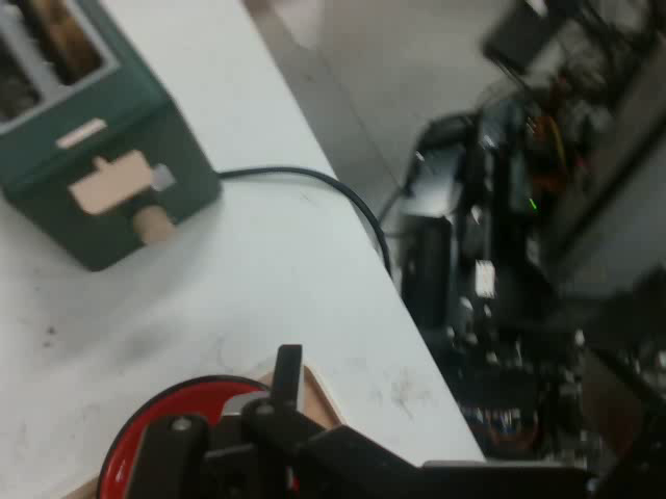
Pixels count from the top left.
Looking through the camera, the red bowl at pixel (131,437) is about 0.459 metres away.
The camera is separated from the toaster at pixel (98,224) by 0.476 metres.
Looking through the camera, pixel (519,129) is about 0.900 metres away.
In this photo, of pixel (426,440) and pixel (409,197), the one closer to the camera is pixel (426,440).
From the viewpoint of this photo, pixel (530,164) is 0.882 metres away.
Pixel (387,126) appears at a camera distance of 1.155 metres.
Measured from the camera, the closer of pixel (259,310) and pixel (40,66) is pixel (40,66).
